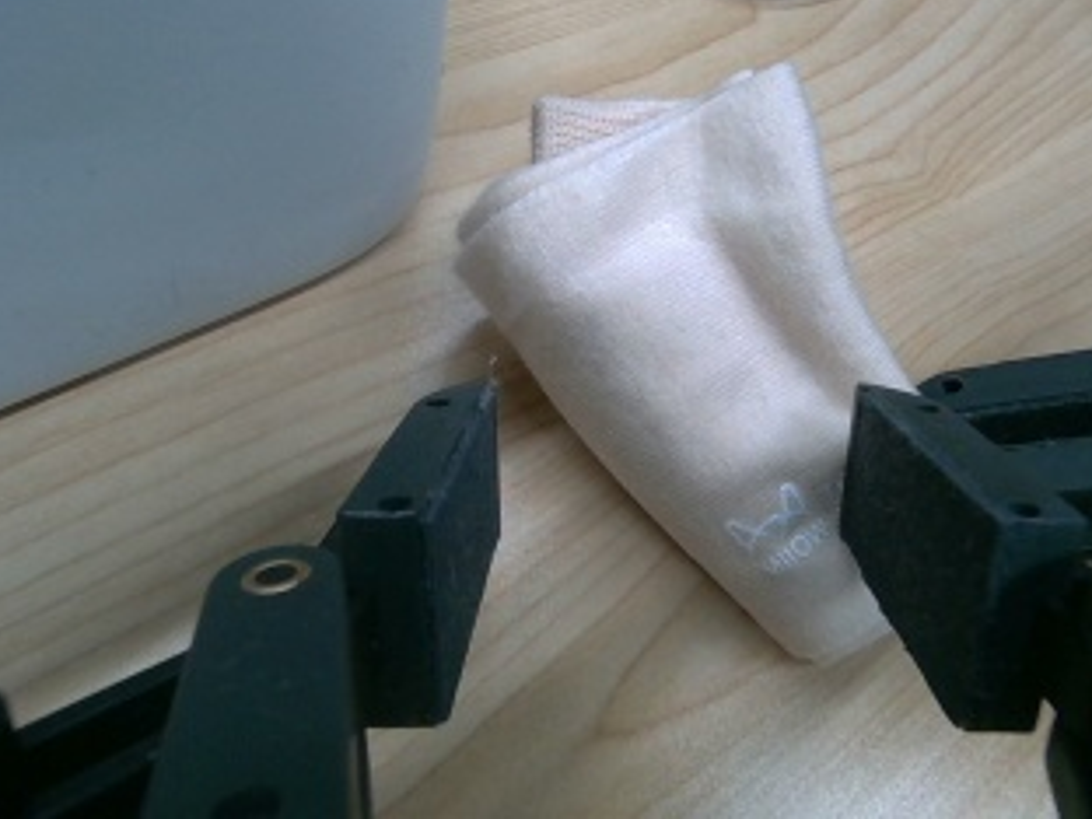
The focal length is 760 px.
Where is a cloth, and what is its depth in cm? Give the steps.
Position in the image: (656, 267)
Opposite edges: (602, 104), (803, 657)
Size in pixels = √((803 - 602)² + (657 - 104)²) = 588 px
Real size ≈ 8.9 cm
Distance from the camera = focal length · real size / size in pixels = 760 · 8.9 / 588 = 11.5 cm
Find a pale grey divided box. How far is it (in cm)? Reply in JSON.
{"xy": [145, 141], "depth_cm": 8.7}
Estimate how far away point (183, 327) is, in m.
0.120
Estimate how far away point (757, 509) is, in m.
0.099
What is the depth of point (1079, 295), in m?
0.181
